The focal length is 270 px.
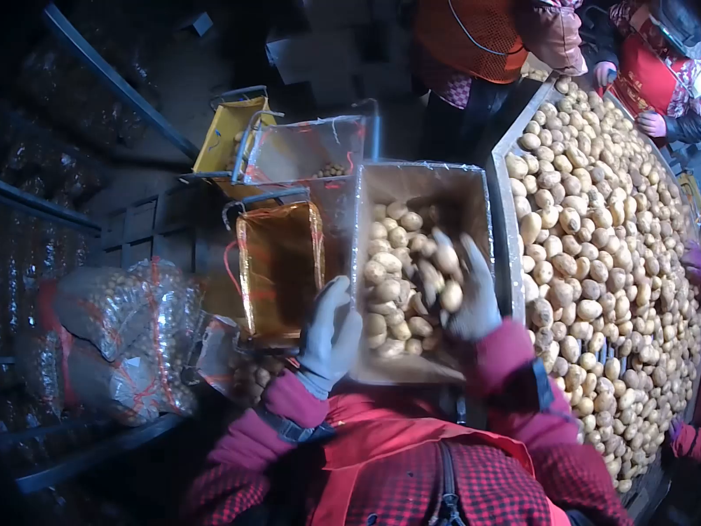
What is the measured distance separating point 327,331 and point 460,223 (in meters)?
0.43

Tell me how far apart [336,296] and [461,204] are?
1.214 feet

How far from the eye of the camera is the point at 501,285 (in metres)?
0.40

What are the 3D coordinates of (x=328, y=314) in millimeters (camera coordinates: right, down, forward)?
(-30, 68, 350)

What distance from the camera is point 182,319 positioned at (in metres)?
0.94

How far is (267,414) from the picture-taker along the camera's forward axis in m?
0.31

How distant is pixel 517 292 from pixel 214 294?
4.277ft

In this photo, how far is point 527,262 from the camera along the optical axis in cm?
39.8

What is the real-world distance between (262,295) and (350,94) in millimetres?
1158

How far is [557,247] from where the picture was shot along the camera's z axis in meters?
0.40

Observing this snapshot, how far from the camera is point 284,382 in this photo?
32.7 cm

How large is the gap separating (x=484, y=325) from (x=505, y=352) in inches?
1.91

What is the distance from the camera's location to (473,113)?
0.64 meters

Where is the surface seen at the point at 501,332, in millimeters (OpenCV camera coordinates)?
(182, 84, 285)

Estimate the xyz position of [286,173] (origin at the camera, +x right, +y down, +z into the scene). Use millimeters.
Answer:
(-224, -308, 884)

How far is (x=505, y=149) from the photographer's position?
0.44 metres

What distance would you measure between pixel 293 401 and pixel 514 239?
0.43 metres

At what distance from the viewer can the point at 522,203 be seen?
0.42 meters
